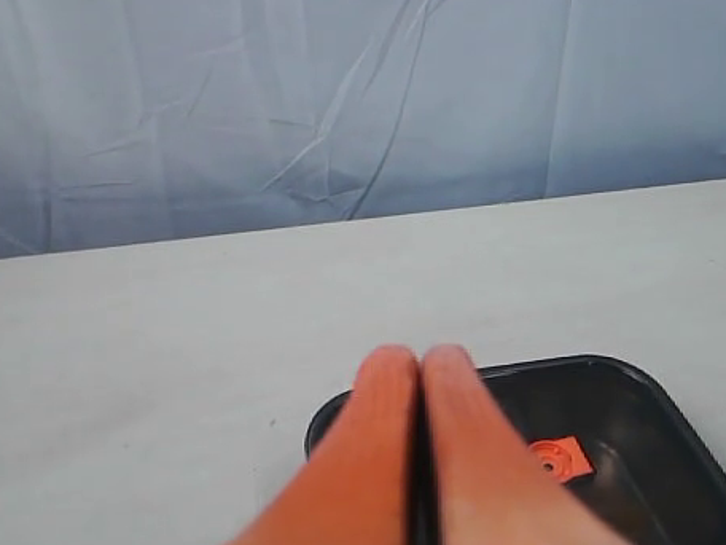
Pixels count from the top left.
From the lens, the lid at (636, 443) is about 49 cm away.
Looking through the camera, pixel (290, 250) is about 72 cm away.
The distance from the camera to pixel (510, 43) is 70 cm.
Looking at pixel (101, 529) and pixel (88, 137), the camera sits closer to pixel (101, 529).
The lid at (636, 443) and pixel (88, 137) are 51 cm apart.
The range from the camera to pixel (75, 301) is 66 cm.
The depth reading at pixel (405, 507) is 8 cm.
